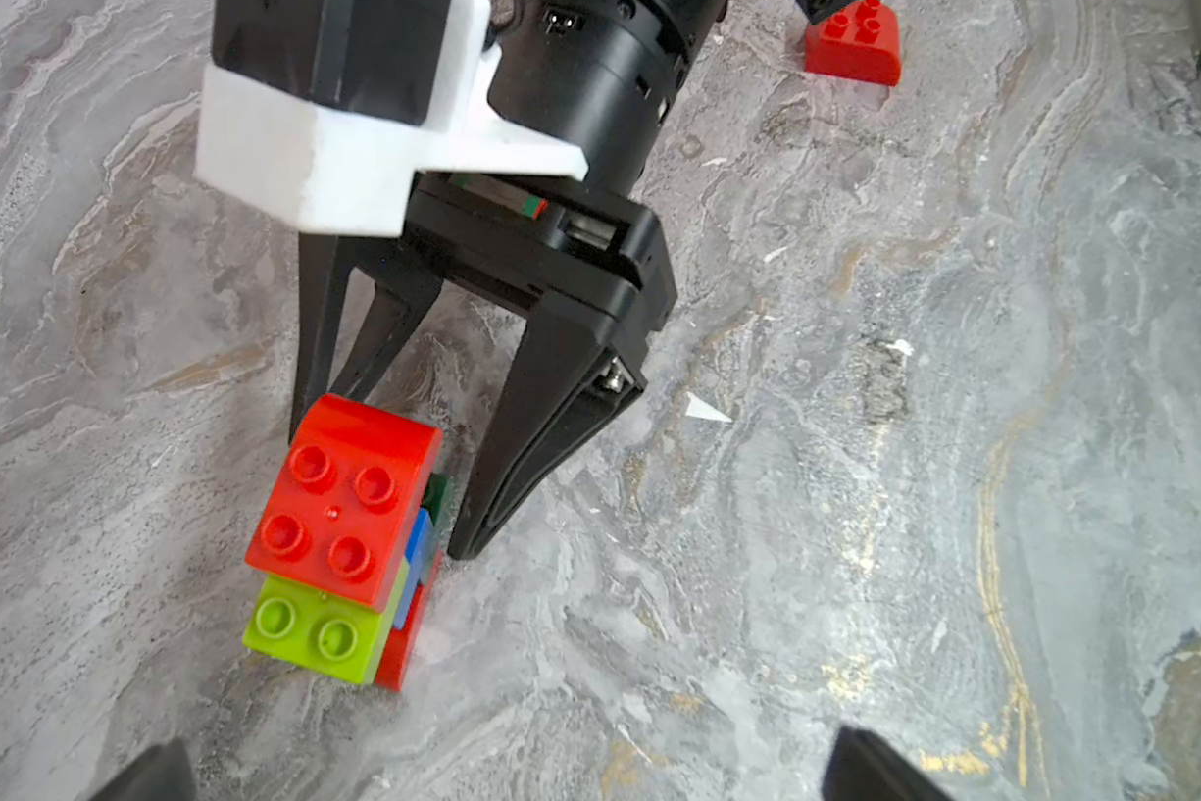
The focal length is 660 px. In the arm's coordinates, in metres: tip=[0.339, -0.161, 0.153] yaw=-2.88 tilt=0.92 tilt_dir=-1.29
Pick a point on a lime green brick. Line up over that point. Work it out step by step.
Lime green brick: pixel (315, 629)
Spot straight below the gripper: (518, 743)
Offset right in the image ≈ -0.048 m
Offset up in the image ≈ 0.024 m
Image right, in the arm's axes = (cos(yaw), sin(yaw)) = (cos(-2.88), sin(-2.88)) = (-0.966, -0.259)
Image up, in the arm's axes = (-sin(yaw), cos(yaw)) = (0.259, -0.966)
Move = offset right × image right + offset up × image up = -0.048 × (-0.966, -0.259) + 0.024 × (0.259, -0.966) = (0.053, -0.011) m
New position = tip + move = (0.339, -0.161) + (0.053, -0.011) = (0.392, -0.172) m
Distance to move = √(0.053² + (-0.011)²) = 0.054 m
Already lined up (within 0.02 m)? 0.054 ≥ 0.02, so no
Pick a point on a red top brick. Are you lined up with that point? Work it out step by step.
Red top brick: pixel (346, 493)
Spot straight below the gripper: (518, 743)
Offset right in the image ≈ -0.039 m
Offset up in the image ≈ 0.051 m
Image right, in the arm's axes = (cos(yaw), sin(yaw)) = (cos(-2.88), sin(-2.88)) = (-0.966, -0.259)
Image up, in the arm's axes = (-sin(yaw), cos(yaw)) = (0.259, -0.966)
Move = offset right × image right + offset up × image up = -0.039 × (-0.966, -0.259) + 0.051 × (0.259, -0.966) = (0.051, -0.039) m
New position = tip + move = (0.339, -0.161) + (0.051, -0.039) = (0.390, -0.200) m
Distance to move = √(0.051² + (-0.039)²) = 0.064 m
Lined up (within 0.02 m)? 0.064 ≥ 0.02, so no
